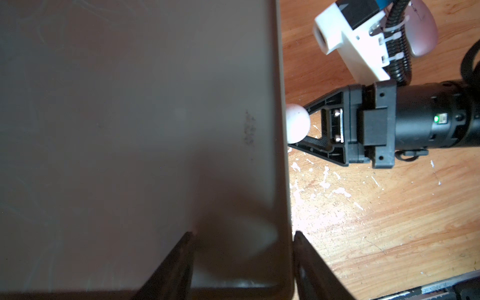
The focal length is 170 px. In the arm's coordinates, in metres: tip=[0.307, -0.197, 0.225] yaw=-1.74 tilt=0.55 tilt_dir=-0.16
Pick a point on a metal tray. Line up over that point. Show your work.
Metal tray: pixel (142, 148)
Where the gripper would land: (242, 239)
Error right in the image ≈ -0.062 m
Error up in the image ≈ 0.050 m
Image right, in the arm's axes = (cos(yaw), sin(yaw)) = (cos(-1.74), sin(-1.74)) = (-0.168, -0.986)
Image up, in the arm's axes = (-sin(yaw), cos(yaw)) = (0.986, -0.168)
Move = error right × image right + error up × image up = -0.062 × (-0.168, -0.986) + 0.050 × (0.986, -0.168) = (0.060, 0.053) m
New position = tip + move = (0.307, -0.197) + (0.060, 0.053) = (0.367, -0.144) m
Distance to move = √(0.060² + 0.053²) = 0.080 m
Lined up to begin with (within 0.02 m)? 0.080 ≥ 0.02, so no
